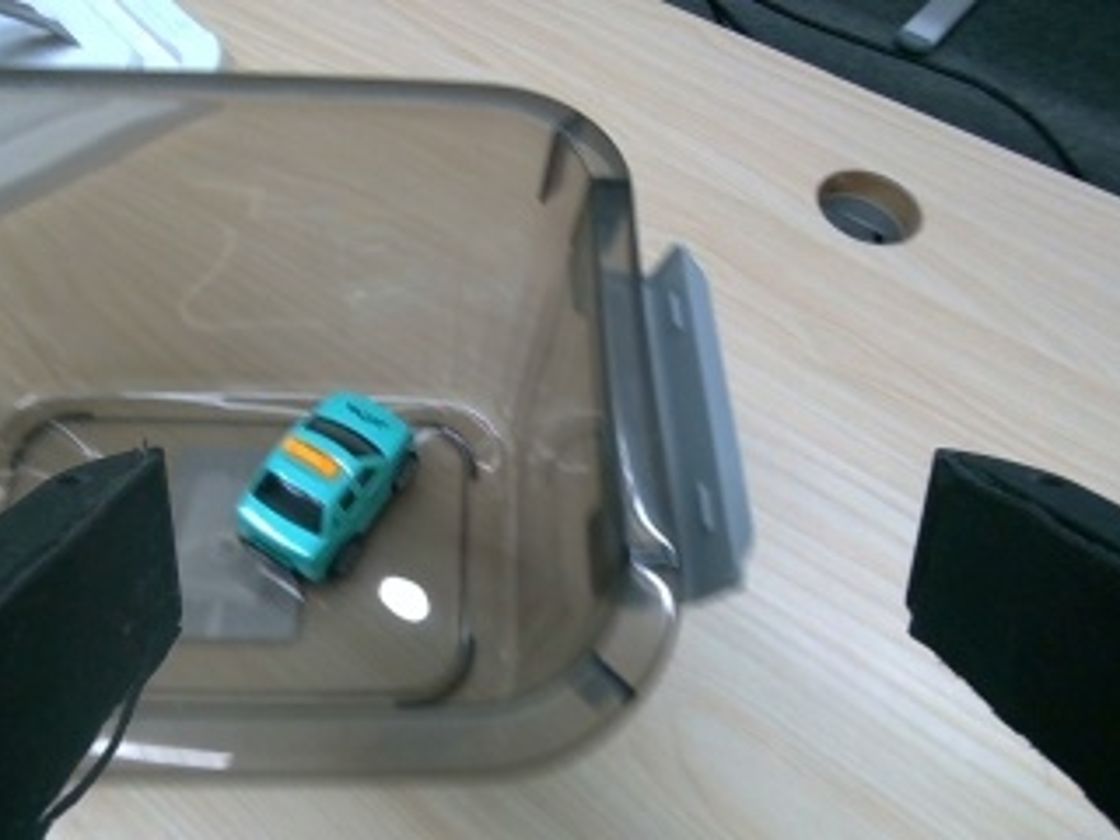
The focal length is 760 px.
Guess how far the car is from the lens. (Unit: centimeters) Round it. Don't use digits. twenty-five centimetres
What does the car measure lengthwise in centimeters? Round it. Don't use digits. six centimetres
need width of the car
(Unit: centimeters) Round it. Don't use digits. four centimetres
